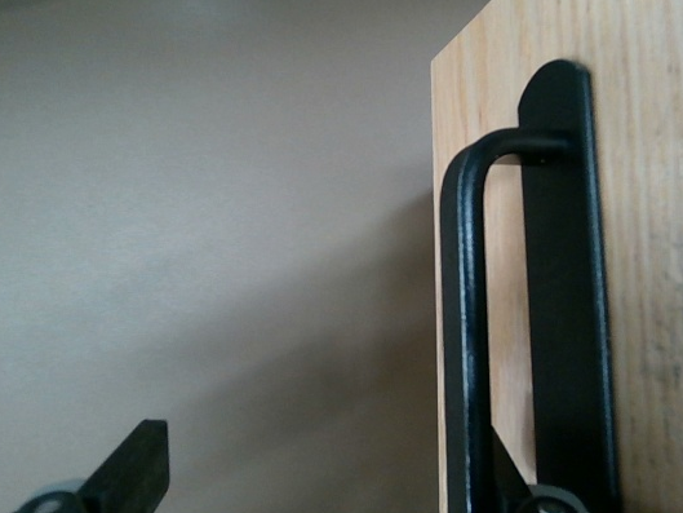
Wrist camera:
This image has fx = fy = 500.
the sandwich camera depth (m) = Can't see any sandwich
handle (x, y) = (468, 354)
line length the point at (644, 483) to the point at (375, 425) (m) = 0.276
